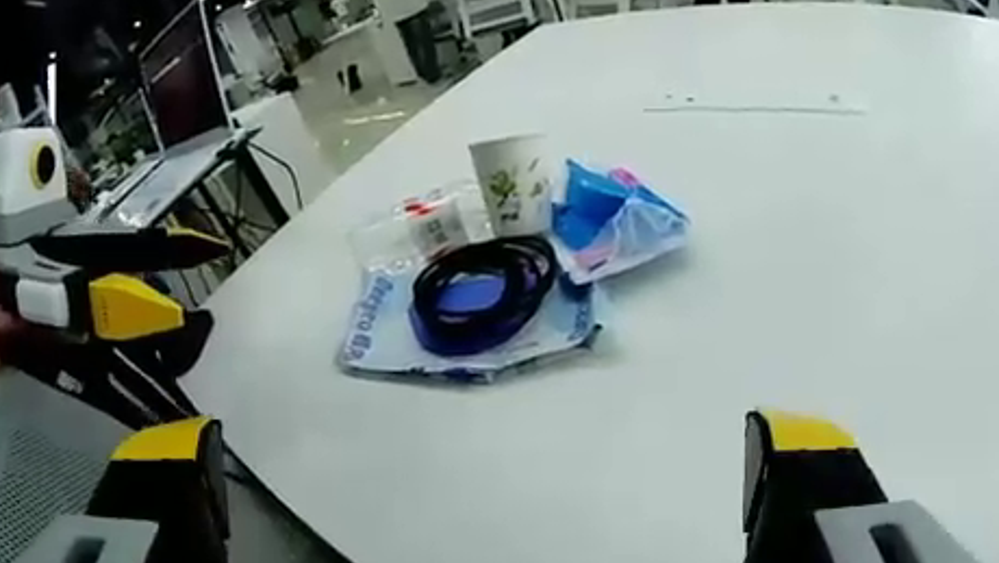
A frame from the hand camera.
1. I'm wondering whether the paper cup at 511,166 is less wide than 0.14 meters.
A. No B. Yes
B
